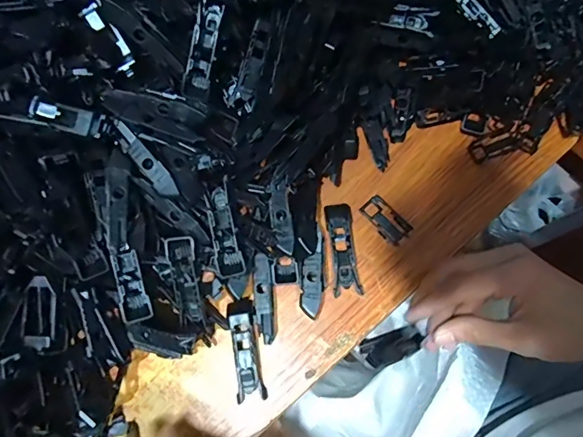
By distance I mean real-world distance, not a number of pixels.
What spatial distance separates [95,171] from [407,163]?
22.8 cm

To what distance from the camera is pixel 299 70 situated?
301mm

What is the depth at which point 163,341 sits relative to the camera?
0.293 metres

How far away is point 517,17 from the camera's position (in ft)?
1.074

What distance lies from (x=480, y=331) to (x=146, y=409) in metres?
0.232

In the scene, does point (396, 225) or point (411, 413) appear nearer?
point (396, 225)

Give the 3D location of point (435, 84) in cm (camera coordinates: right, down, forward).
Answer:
(11.2, -10.5, 34.0)

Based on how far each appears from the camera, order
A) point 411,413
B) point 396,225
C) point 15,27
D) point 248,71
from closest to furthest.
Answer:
1. point 15,27
2. point 248,71
3. point 396,225
4. point 411,413

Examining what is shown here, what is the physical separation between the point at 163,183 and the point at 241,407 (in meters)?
0.162

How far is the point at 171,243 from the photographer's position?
0.960 feet

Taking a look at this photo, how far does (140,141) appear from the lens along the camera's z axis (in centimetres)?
29.0

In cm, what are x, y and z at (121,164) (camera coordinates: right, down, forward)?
(-10.9, -3.5, 29.0)

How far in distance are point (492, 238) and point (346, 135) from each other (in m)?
0.637

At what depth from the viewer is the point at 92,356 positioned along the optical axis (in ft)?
0.978

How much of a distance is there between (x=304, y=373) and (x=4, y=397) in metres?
0.188

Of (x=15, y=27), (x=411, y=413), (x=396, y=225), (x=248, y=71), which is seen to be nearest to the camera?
(x=15, y=27)

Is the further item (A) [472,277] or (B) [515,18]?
(B) [515,18]

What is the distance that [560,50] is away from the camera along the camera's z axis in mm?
339

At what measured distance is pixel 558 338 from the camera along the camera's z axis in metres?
0.258

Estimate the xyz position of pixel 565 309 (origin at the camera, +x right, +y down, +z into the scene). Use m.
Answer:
(0.161, 0.054, 0.255)

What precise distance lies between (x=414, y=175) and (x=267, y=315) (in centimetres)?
15.7

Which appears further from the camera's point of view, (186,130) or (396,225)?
(396,225)

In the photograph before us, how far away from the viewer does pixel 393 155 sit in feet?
1.151
